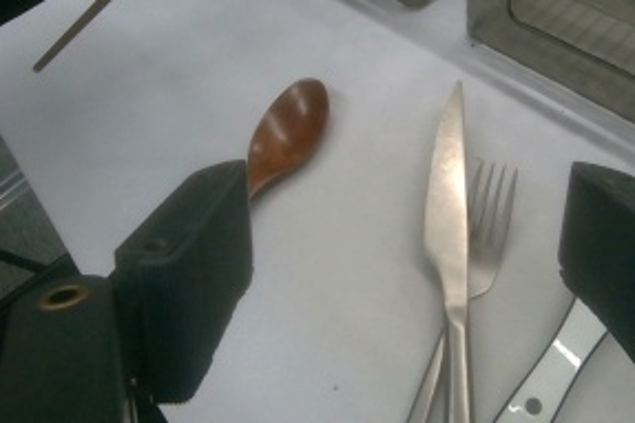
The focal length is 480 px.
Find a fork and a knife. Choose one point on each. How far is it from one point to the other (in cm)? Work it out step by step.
Fork: pixel (487, 209), depth ≈ 24.3 cm
Knife: pixel (445, 207), depth ≈ 23.0 cm
Difference in the image plane ≈ 2.4 cm
Depth difference = 24.3 - 23.0 = 1.3 cm
Total distance = sqrt(difference in the image plane^2 + depth difference^2) = sqrt(2.4^2 + 1.3^2) = 2.7 cm
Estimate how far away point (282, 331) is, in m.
0.228
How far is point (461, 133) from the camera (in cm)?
24.6
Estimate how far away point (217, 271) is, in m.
0.081
